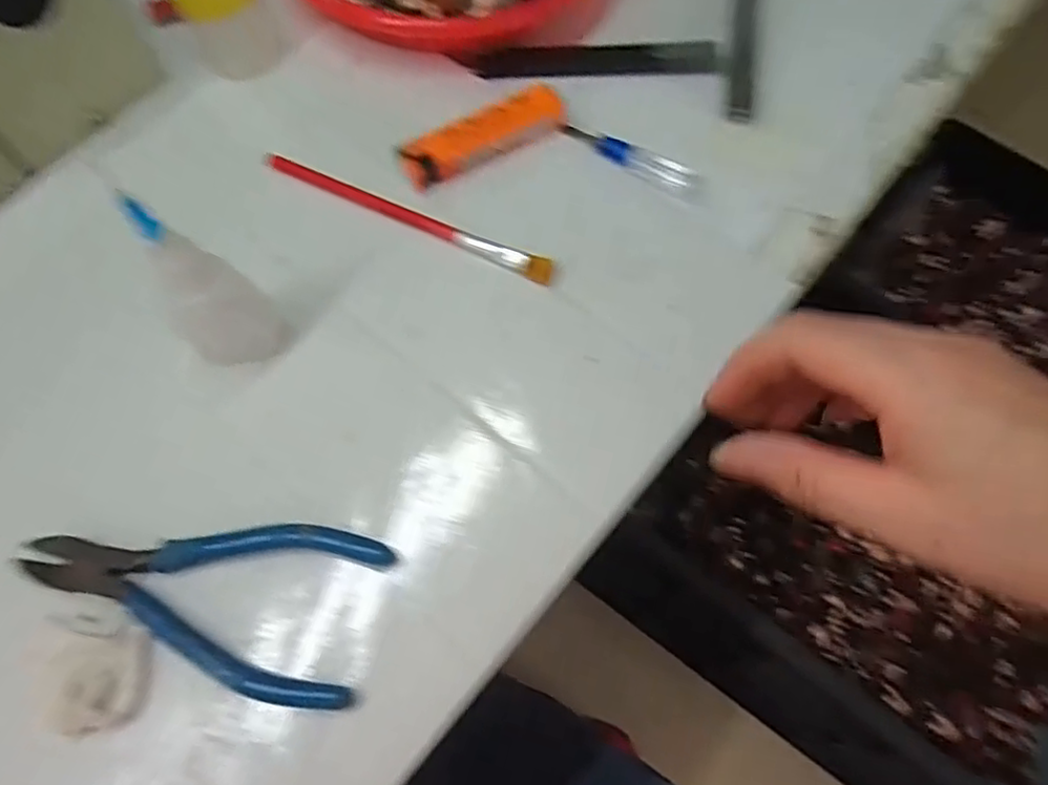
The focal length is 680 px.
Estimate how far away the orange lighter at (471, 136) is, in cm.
31.5
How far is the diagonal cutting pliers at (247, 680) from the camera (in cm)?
23.9
